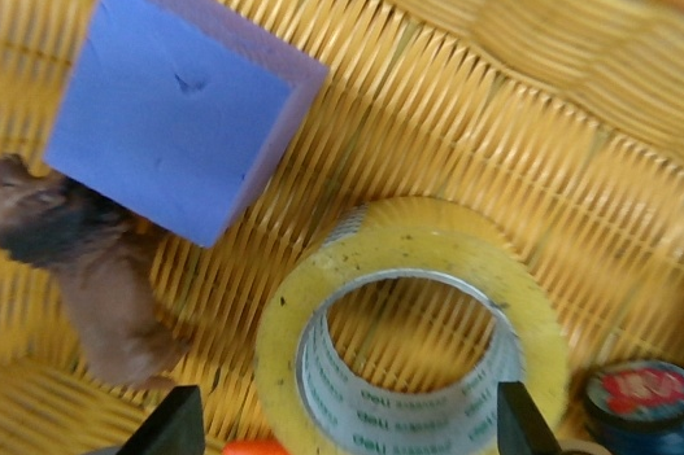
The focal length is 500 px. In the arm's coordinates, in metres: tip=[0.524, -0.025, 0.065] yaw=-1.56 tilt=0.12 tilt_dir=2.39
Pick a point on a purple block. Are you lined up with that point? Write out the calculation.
Purple block: pixel (181, 109)
Spot straight below the gripper: (368, 321)
Error right in the image ≈ -0.046 m
Error up in the image ≈ 0.091 m
Image right, in the arm's axes = (cos(yaw), sin(yaw)) = (cos(-1.56), sin(-1.56)) = (0.011, -1.000)
Image up, in the arm's axes = (-sin(yaw), cos(yaw)) = (1.000, 0.011)
Move = error right × image right + error up × image up = -0.046 × (0.011, -1.000) + 0.091 × (1.000, 0.011) = (0.090, 0.047) m
New position = tip + move = (0.524, -0.025) + (0.090, 0.047) = (0.614, 0.022) m
Distance to move = √(0.090² + 0.047²) = 0.102 m
Lined up (within 0.02 m)? 0.102 ≥ 0.02, so no
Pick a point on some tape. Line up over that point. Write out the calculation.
Tape: pixel (410, 354)
Spot straight below the gripper: (368, 321)
Error right in the image ≈ 0.018 m
Error up in the image ≈ -0.015 m
Image right, in the arm's axes = (cos(yaw), sin(yaw)) = (cos(-1.56), sin(-1.56)) = (0.011, -1.000)
Image up, in the arm's axes = (-sin(yaw), cos(yaw)) = (1.000, 0.011)
Move = error right × image right + error up × image up = 0.018 × (0.011, -1.000) + (-0.015) × (1.000, 0.011) = (-0.015, -0.018) m
New position = tip + move = (0.524, -0.025) + (-0.015, -0.018) = (0.509, -0.043) m
Distance to move = √((-0.015)² + (-0.018)²) = 0.023 m
Lined up to begin with (within 0.02 m)? 0.023 ≥ 0.02, so no
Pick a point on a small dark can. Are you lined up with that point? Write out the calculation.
Small dark can: pixel (648, 407)
Spot straight below the gripper: (368, 321)
Error right in the image ≈ 0.109 m
Error up in the image ≈ -0.022 m
Image right, in the arm's axes = (cos(yaw), sin(yaw)) = (cos(-1.56), sin(-1.56)) = (0.011, -1.000)
Image up, in the arm's axes = (-sin(yaw), cos(yaw)) = (1.000, 0.011)
Move = error right × image right + error up × image up = 0.109 × (0.011, -1.000) + (-0.022) × (1.000, 0.011) = (-0.021, -0.109) m
New position = tip + move = (0.524, -0.025) + (-0.021, -0.109) = (0.503, -0.134) m
Distance to move = √((-0.021)² + (-0.109)²) = 0.111 m
Lined up (within 0.02 m)? 0.111 ≥ 0.02, so no
